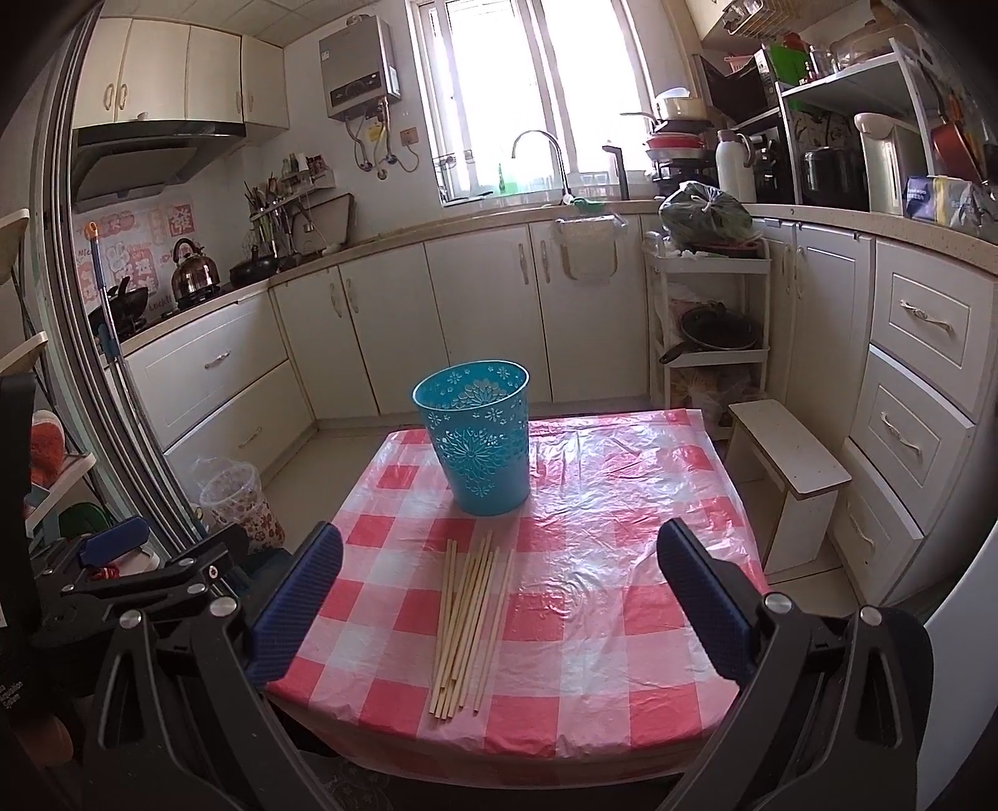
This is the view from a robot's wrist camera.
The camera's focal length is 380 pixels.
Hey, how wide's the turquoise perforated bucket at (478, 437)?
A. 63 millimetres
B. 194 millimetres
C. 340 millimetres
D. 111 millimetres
D
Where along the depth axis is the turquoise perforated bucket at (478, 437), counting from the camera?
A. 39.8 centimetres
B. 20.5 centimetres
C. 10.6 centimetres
A
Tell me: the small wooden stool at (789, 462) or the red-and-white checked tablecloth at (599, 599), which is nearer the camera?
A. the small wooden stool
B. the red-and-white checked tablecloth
B
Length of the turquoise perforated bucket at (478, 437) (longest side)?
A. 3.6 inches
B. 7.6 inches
B
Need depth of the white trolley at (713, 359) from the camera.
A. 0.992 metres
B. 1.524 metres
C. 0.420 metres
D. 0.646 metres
A
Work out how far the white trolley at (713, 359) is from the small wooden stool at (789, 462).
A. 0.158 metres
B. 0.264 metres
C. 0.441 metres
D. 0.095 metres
C
